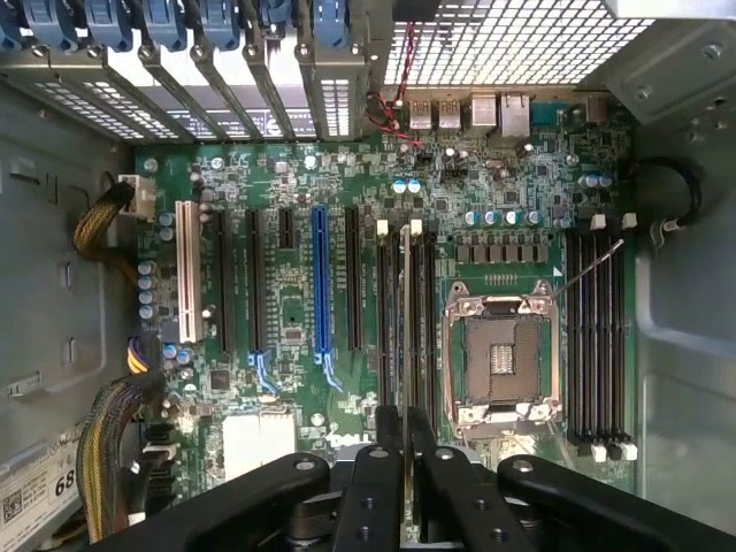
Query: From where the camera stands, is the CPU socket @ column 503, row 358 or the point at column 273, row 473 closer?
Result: Going with the point at column 273, row 473.
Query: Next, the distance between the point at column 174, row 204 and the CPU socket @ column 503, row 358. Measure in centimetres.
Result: About 23.1 centimetres, straight-line.
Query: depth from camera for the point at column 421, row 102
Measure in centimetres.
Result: It's about 27.0 centimetres away.
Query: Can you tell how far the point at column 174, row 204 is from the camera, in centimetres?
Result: It's roughly 28.2 centimetres from the lens.
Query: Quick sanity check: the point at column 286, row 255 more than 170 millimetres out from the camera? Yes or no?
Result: Yes
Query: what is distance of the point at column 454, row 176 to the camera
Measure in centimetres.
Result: I'd say 28.1 centimetres.
